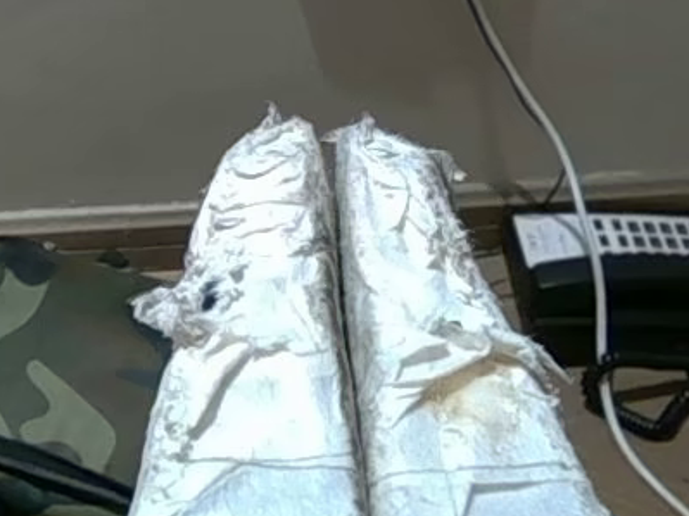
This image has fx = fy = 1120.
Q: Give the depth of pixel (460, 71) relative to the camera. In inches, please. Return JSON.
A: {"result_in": 39.0}
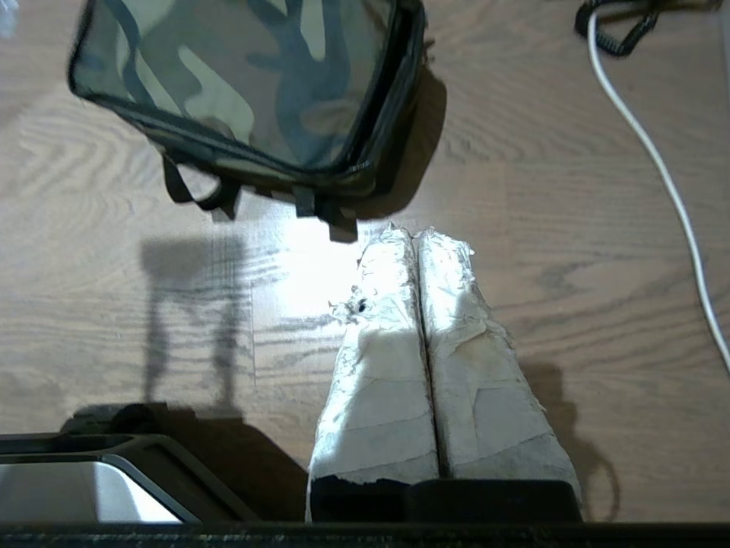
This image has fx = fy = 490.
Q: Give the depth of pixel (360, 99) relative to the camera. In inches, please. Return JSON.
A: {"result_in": 17.9}
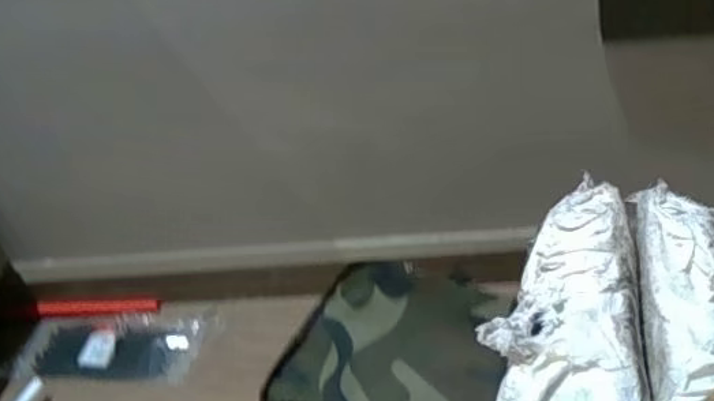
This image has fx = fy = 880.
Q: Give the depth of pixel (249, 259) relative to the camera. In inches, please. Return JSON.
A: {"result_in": 45.1}
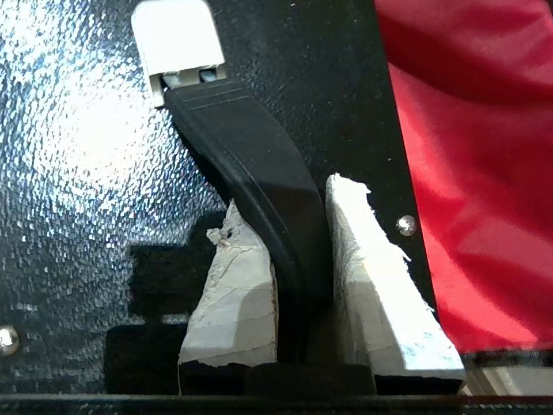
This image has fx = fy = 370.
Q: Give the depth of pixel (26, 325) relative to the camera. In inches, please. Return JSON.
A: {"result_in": 4.9}
